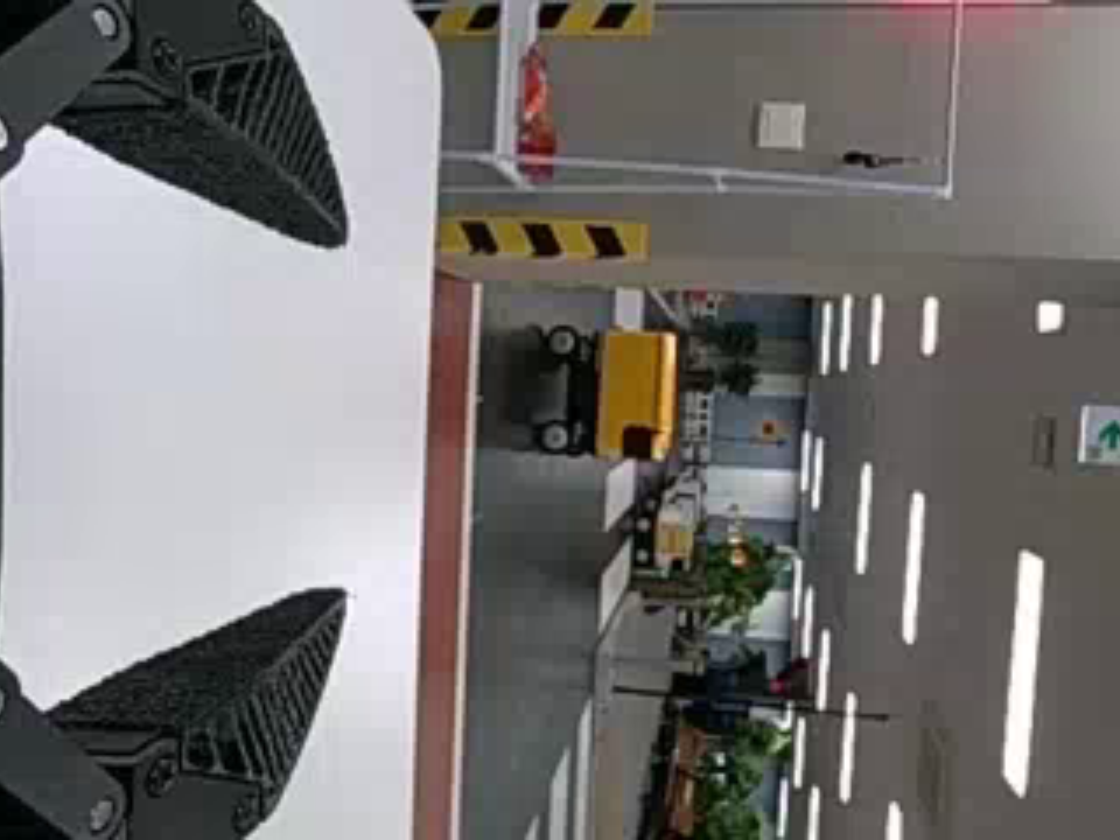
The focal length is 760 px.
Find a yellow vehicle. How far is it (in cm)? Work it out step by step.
Pixel: (614, 428)
Edge pixels: (603, 457), (612, 334)
Span in pixels = sqrt((612 - 603)**2 + (457 - 334)**2) = 123 px
True span ~ 68.8 cm
Distance from the camera = focal length * true span / span in pixels = 760 * 68.8 / 123 = 425.1 cm
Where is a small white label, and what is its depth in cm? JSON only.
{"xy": [1114, 425], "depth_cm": 289.8}
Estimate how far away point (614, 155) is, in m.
2.188
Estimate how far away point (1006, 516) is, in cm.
445.9
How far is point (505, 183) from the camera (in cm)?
220.5
